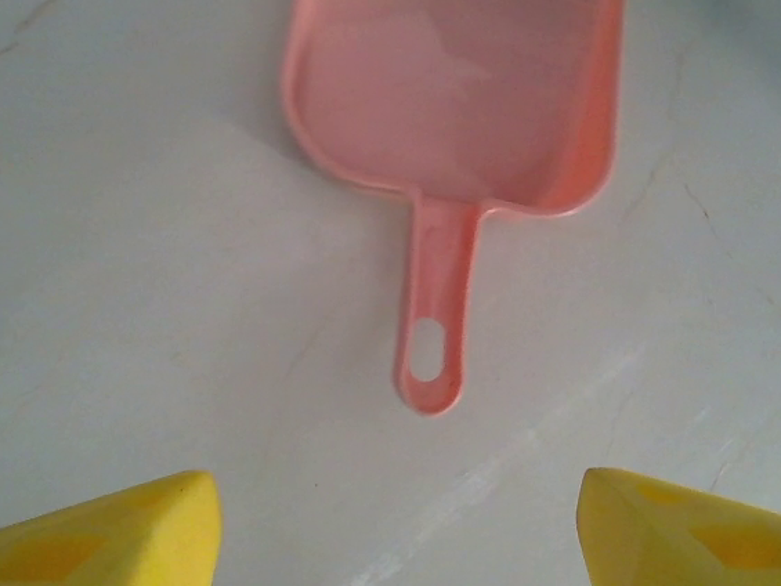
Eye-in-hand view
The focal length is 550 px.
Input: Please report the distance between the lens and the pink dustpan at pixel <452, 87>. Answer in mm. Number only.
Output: 236
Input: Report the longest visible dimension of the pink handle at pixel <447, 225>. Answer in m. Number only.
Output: 0.084
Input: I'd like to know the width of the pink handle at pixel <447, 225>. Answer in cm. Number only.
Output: 2.4
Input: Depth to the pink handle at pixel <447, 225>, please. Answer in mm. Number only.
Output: 217
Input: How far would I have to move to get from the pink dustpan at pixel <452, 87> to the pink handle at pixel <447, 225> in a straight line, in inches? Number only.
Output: 2.6
